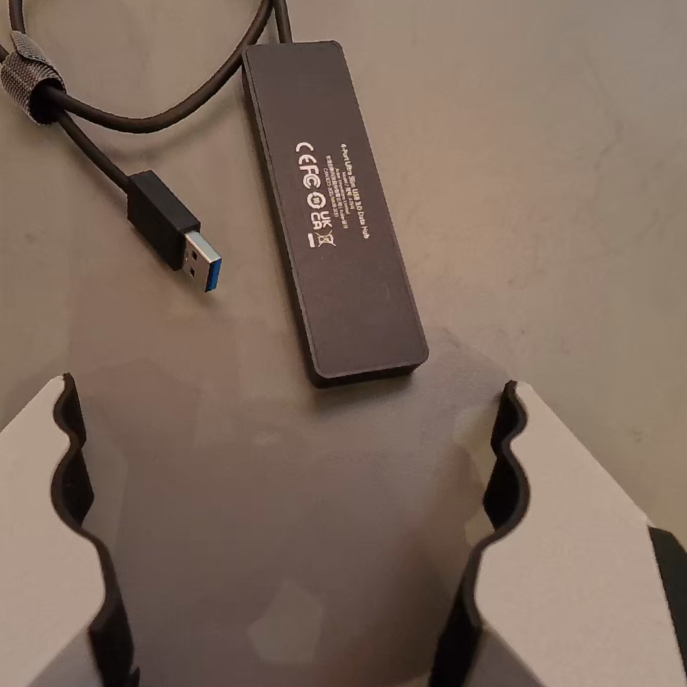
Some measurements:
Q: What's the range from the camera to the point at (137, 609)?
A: Close to 0.123 m.
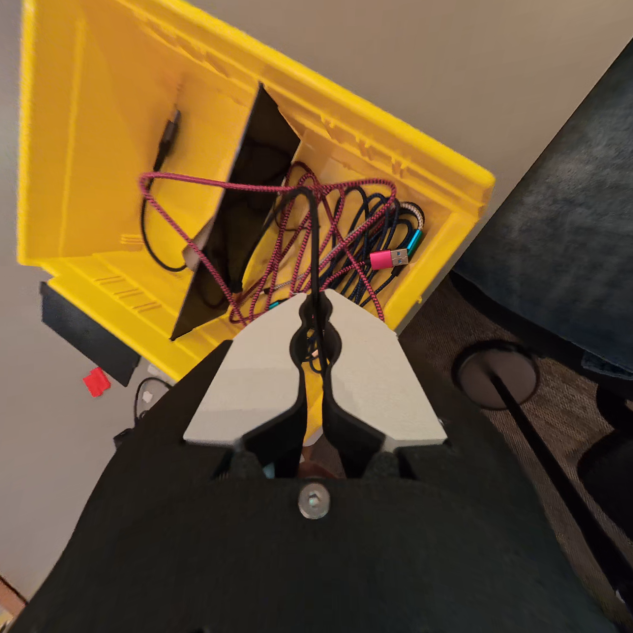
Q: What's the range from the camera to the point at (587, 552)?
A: Close to 0.936 m.
